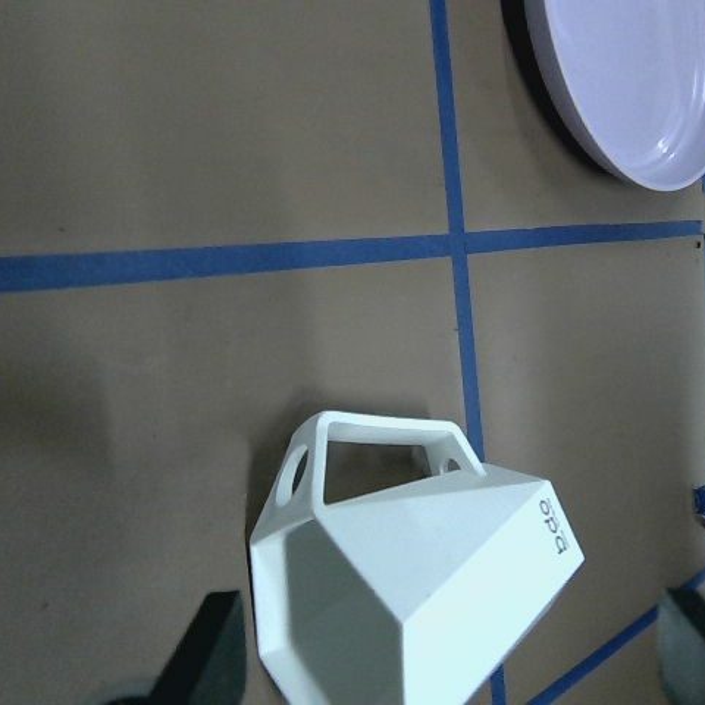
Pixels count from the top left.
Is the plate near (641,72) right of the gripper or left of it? Right, judging by the image.
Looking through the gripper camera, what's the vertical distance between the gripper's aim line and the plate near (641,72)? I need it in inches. You need 8 in up.
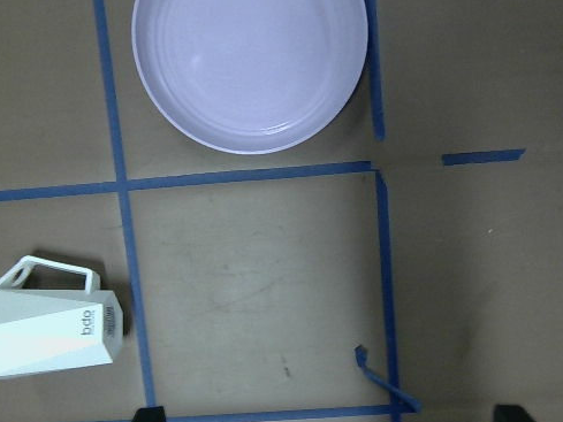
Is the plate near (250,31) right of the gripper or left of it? Left, judging by the image.
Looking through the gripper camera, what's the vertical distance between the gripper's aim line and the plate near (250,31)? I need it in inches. You need 7 in up.
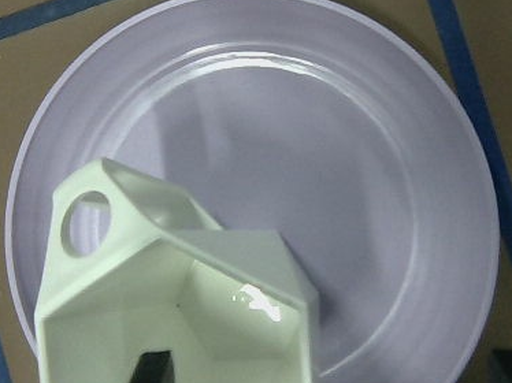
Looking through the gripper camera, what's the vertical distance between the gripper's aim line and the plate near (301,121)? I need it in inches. You need 2 in up.
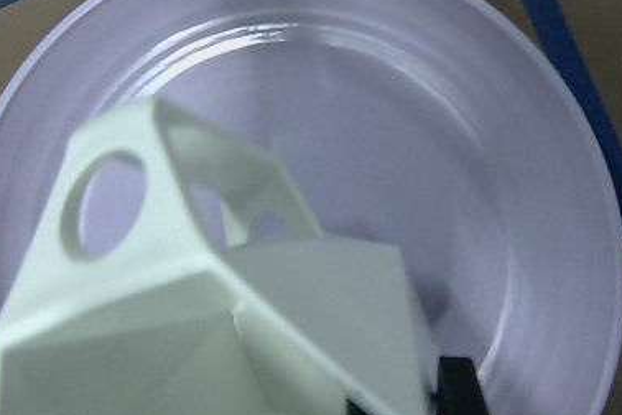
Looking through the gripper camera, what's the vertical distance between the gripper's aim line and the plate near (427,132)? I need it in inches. You need 2 in up.
